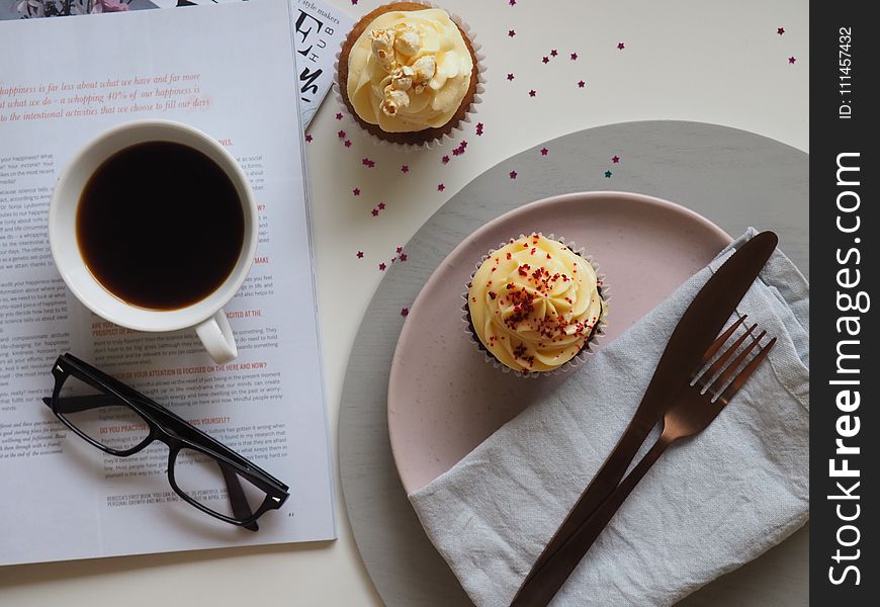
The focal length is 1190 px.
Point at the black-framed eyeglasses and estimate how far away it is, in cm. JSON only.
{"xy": [184, 442], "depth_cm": 60.7}
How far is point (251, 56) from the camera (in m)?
0.614
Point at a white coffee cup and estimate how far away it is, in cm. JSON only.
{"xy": [105, 298], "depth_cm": 57.2}
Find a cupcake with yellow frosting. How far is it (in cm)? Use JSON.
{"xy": [535, 305], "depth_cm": 54.3}
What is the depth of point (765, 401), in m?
0.581
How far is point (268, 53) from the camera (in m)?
0.614
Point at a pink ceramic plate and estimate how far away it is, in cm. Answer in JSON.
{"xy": [492, 396], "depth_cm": 60.9}
